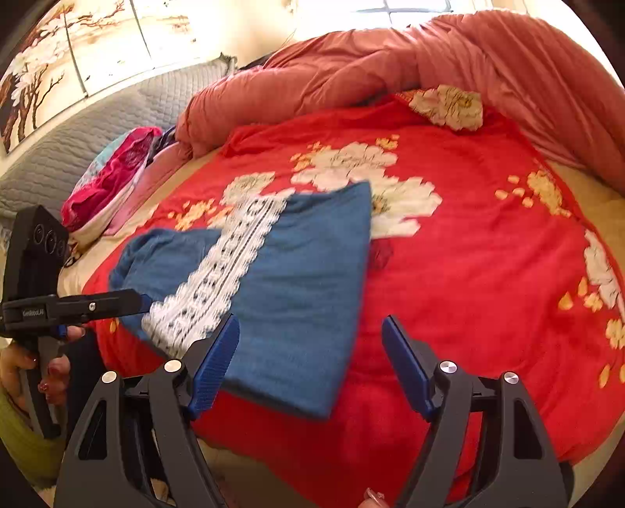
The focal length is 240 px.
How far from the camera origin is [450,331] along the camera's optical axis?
0.439 ft

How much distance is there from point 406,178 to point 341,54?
1.789ft

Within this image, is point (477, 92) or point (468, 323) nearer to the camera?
point (468, 323)

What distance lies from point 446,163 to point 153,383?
0.40 meters

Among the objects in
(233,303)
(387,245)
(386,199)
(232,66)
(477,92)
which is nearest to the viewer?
(233,303)

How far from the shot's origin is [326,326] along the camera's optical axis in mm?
157

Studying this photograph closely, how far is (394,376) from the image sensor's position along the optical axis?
5.09 inches

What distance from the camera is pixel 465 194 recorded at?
9.57 inches

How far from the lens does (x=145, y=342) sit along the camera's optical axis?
0.625ft

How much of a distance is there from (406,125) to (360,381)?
0.51m

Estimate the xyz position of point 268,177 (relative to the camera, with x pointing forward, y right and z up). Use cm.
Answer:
(43.3, -8.0, 14.9)

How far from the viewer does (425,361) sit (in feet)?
0.25

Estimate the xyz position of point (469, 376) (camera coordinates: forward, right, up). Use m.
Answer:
(0.062, 0.055, -0.041)

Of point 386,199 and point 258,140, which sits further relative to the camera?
point 258,140

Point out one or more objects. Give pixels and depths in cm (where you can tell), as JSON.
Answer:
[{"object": "bunched pink duvet", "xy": [391, 63], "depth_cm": 39.7}, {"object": "red floral blanket", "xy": [469, 281], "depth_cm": 15.7}, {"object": "grey quilted headboard", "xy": [78, 129]}]

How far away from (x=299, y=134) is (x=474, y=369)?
1.948 feet

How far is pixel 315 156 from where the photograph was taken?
17.40 inches

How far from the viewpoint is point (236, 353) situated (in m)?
0.16
